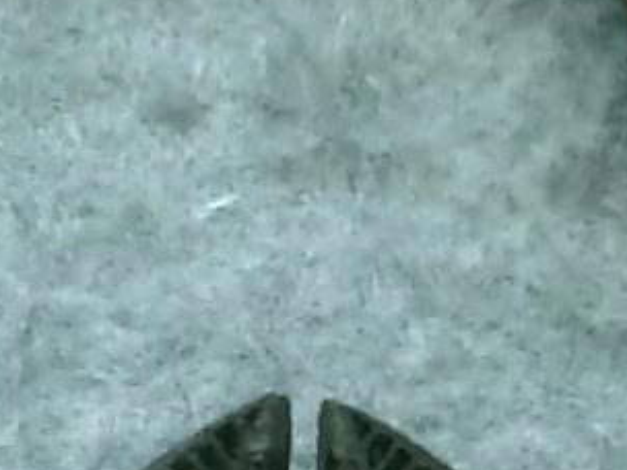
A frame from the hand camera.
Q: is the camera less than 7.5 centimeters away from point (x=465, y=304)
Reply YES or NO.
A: NO
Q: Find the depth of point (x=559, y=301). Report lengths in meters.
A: 0.14 meters
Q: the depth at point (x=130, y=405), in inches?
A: 6 inches
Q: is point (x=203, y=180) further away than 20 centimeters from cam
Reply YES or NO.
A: NO
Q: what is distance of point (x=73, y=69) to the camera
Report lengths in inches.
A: 6 inches
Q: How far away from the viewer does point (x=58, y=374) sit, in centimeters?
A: 15 centimeters
